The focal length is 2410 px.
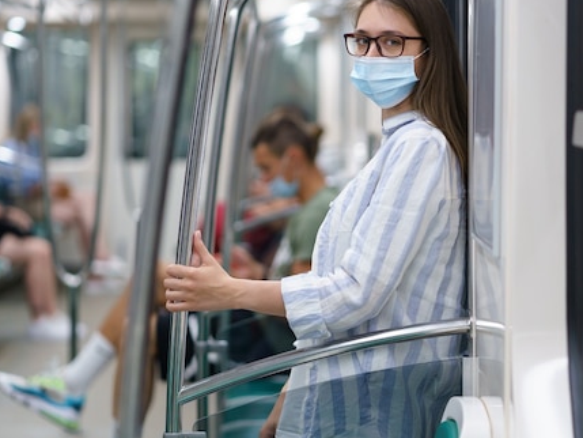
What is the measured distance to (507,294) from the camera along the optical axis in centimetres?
312

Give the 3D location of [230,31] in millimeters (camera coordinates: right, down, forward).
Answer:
(-136, -417, 5374)

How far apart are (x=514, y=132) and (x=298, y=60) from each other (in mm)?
15299

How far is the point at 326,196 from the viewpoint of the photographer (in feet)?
24.6

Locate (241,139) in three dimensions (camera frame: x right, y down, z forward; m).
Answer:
(-0.17, -0.27, 8.26)

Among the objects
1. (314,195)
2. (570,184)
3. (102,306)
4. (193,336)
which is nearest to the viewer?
(570,184)

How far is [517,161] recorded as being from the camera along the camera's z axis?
3.08 m

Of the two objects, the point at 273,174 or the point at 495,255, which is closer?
the point at 495,255

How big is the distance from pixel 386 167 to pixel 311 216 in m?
3.45

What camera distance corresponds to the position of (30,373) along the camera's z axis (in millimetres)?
11327

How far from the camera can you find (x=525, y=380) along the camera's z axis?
3104 millimetres

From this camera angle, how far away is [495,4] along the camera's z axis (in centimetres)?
319

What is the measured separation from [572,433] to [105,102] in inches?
368

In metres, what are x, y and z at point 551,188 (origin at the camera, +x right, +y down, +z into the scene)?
(0.33, -0.04, 3.08)

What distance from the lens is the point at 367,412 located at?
3.70m

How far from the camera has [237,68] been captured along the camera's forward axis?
17934 mm

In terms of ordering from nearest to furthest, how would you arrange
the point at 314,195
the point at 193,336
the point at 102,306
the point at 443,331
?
the point at 443,331 → the point at 193,336 → the point at 314,195 → the point at 102,306

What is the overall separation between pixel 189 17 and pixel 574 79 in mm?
1042

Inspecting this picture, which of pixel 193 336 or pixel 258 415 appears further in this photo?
pixel 193 336

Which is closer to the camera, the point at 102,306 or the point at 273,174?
the point at 273,174

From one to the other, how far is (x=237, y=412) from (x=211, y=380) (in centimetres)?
13

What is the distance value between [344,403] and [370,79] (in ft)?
1.64

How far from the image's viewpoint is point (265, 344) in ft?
14.8
